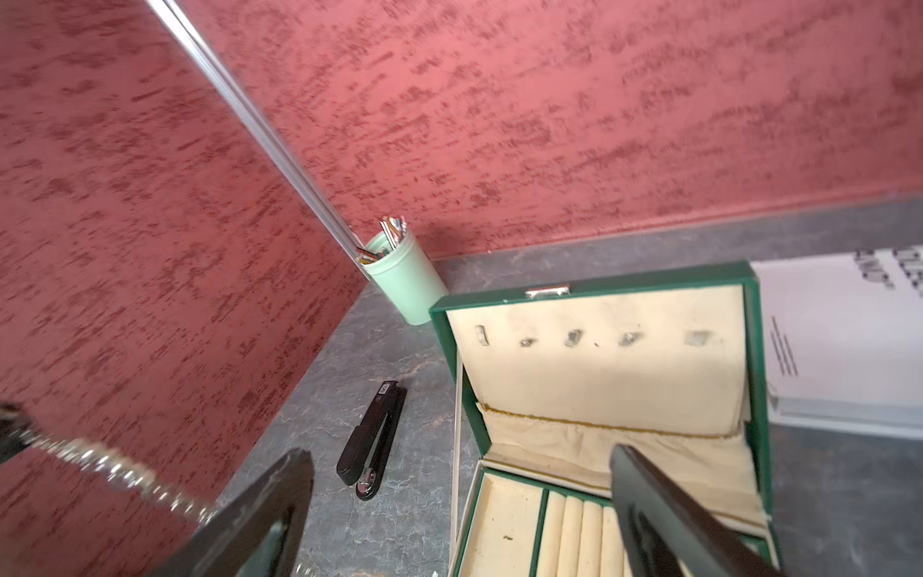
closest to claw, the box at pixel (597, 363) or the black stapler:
box
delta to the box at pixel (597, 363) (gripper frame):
right 113 mm, down 83 mm and forward 143 mm
